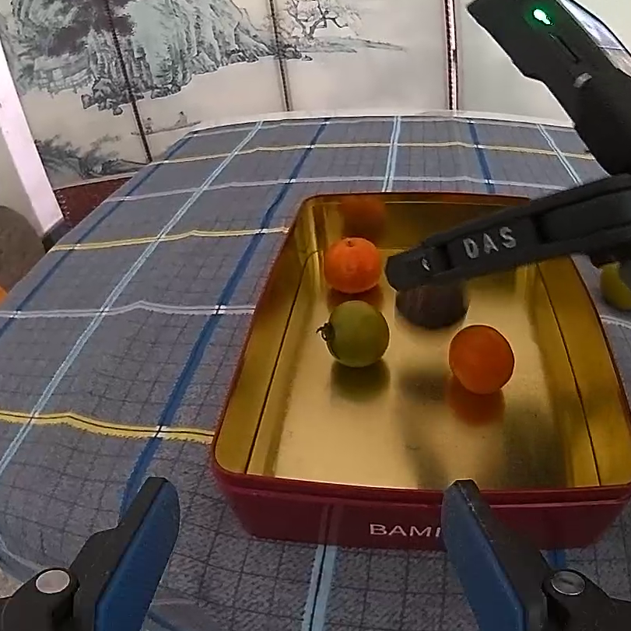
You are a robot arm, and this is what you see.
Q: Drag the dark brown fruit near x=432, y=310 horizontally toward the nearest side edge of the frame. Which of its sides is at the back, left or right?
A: Left
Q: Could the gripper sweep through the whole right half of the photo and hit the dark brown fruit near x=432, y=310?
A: Yes
